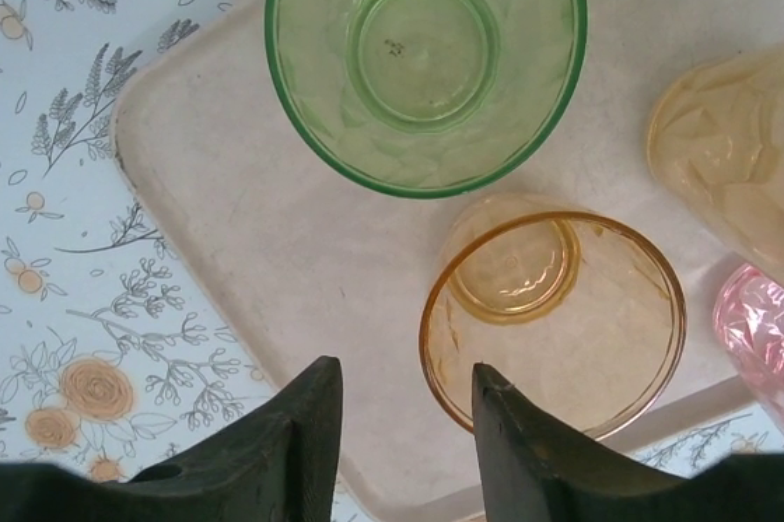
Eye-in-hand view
How should I move, left or right, to get my gripper in line with the bare tray near (280, 245)?
Left.
Advance the TCP 200 mm along its approach direction: would it remain short of the bare tray near (280, 245)?
No.
